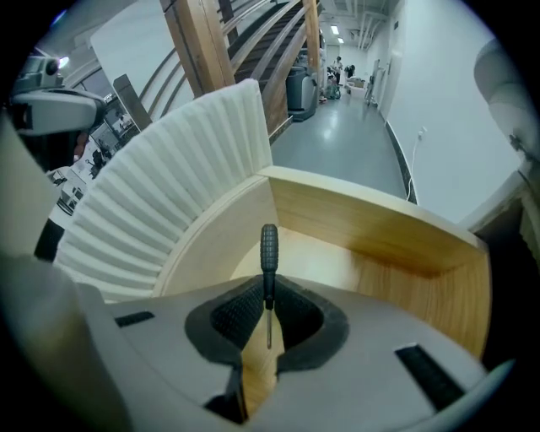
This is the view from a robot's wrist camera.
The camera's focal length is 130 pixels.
The spot at pixel (x=284, y=118) lies at roughly 128.7 centimeters from the camera.
Comparing the spot at pixel (x=251, y=105) with the spot at pixel (x=321, y=177), the object at greater depth is the spot at pixel (x=321, y=177).
The range from the camera to the spot at pixel (x=172, y=224) is 8.4 centimeters.
Measured from the camera, the spot at pixel (x=240, y=256) is 16.5 centimeters away.
Relative to the camera, the spot at pixel (x=180, y=166) sits at a depth of 7.0 centimeters.
The segment joining the spot at pixel (x=213, y=166) and the spot at pixel (x=321, y=177) has a length of 8.5 centimeters.
